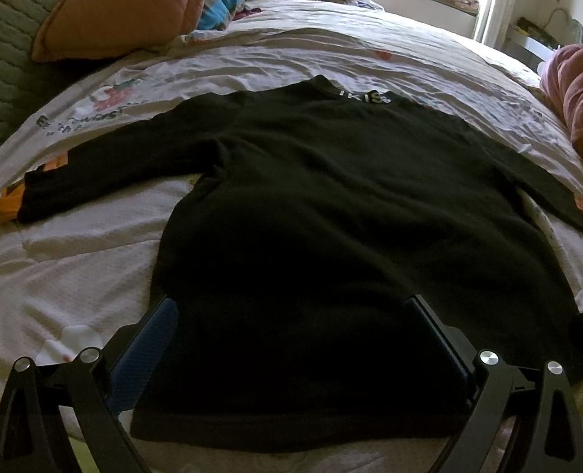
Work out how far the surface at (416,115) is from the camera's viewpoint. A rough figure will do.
380 mm
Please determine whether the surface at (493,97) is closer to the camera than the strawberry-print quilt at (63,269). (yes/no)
no
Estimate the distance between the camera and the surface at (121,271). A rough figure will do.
197 mm
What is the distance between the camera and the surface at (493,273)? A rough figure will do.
203 mm
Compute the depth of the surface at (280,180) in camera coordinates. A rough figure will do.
257 mm
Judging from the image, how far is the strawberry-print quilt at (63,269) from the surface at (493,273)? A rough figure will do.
390 mm
